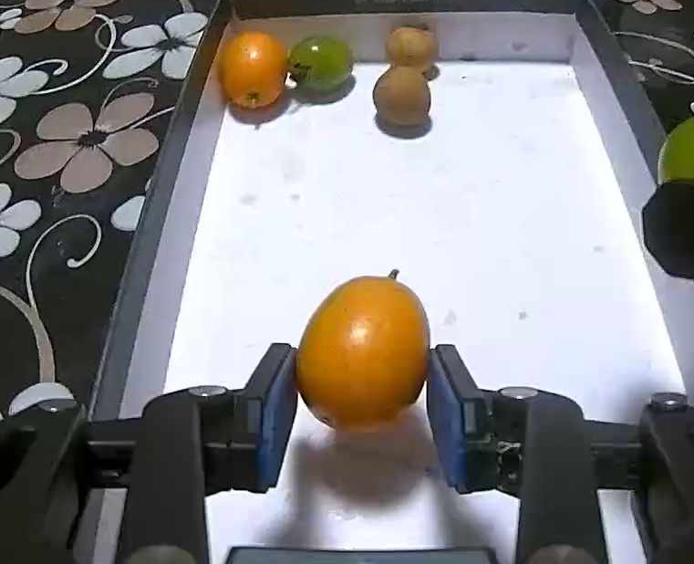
distance camera the black-rimmed white tray at pixel (160, 195)
Round it.
Approximately 22 centimeters
Estimate depth: the smooth oval orange fruit at pixel (362, 350). Round it.
Approximately 15 centimeters
From where this photo was taken, how far away is the spot at (409, 364)? Round it.
Approximately 15 centimeters
